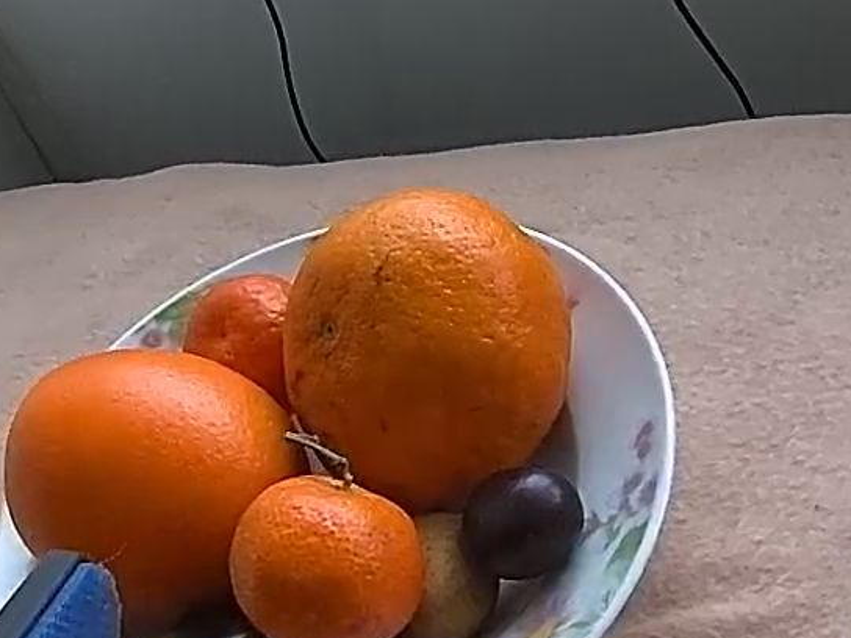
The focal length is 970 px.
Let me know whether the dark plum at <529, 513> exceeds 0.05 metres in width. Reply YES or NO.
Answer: NO
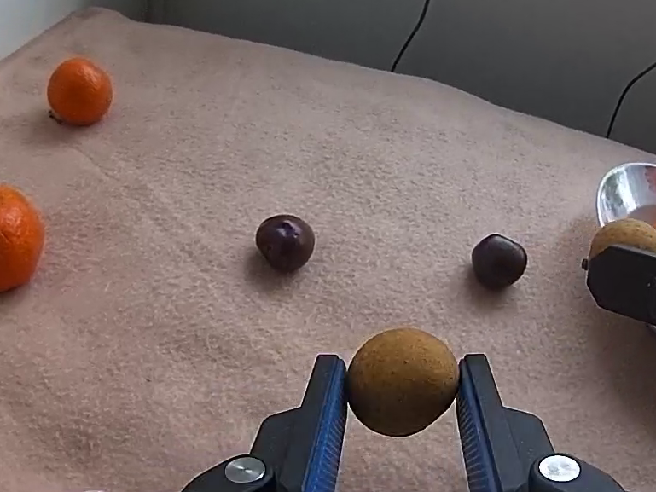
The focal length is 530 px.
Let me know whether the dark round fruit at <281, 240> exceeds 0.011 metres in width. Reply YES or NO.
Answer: YES
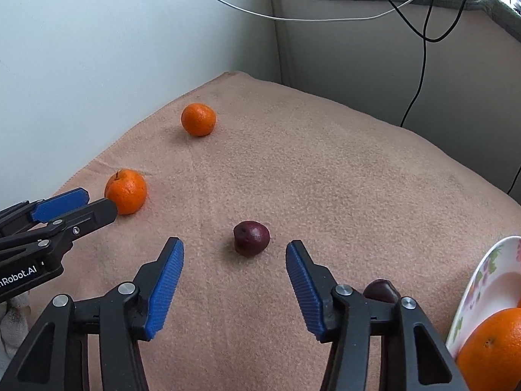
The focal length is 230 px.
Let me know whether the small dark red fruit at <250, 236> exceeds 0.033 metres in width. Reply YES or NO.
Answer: NO
